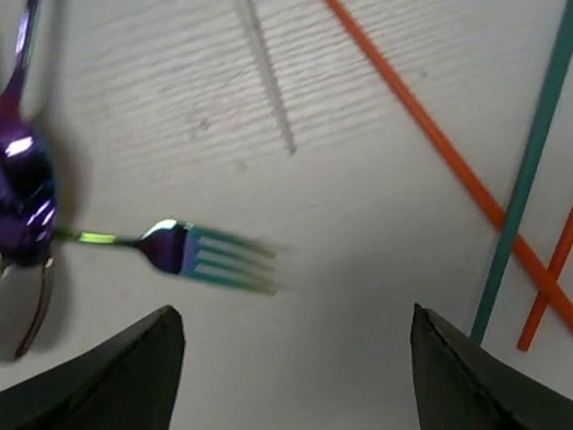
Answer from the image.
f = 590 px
**Question:** Distance between point <416, 102> and point <130, 256> please
Give it in cm. Roughly is fine.
**Answer:** 14

**Question:** depth from camera for point <130, 256>
Give it in cm. Roughly is fine.
**Answer:** 26

**Question:** Point <26, 331> closer than point <118, 387>?
**Answer:** no

**Question:** For this image, determine the depth of point <416, 102>. Give it in cm. Roughly is fine.
**Answer:** 23

**Question:** 11 cm — is point <256, 304> closer than that to the camera?
**Answer:** no

